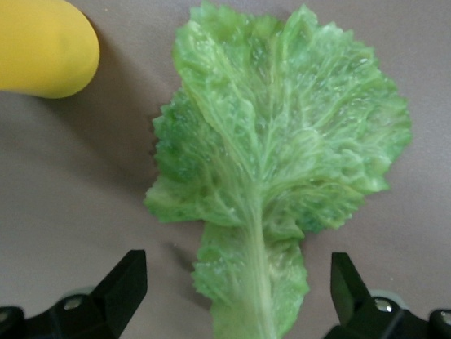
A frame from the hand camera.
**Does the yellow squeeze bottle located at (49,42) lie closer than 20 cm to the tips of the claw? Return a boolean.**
true

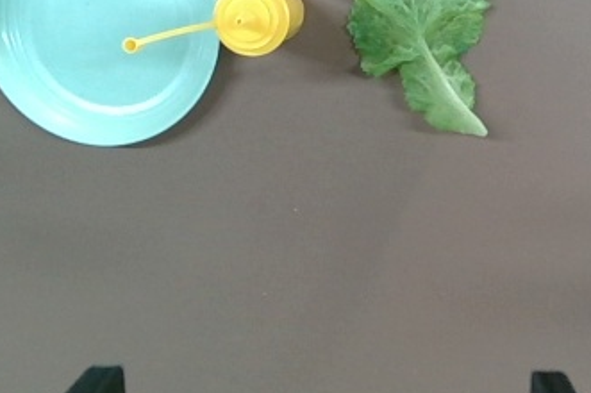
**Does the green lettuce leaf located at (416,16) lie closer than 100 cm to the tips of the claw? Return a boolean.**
true

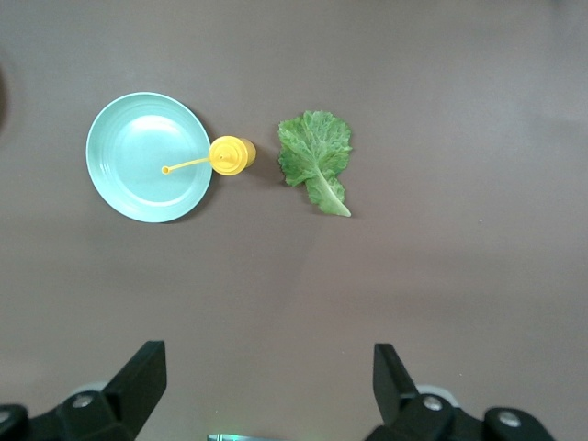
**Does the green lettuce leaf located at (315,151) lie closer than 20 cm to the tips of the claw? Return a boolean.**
false

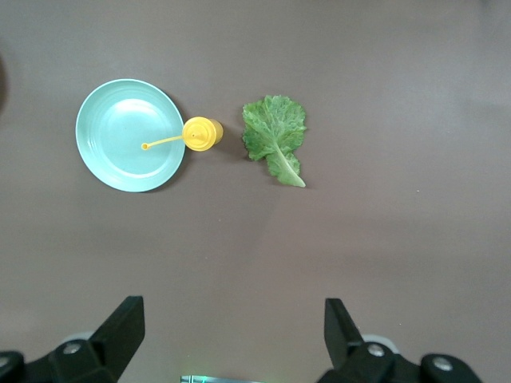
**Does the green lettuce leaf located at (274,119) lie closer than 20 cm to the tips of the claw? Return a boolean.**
false

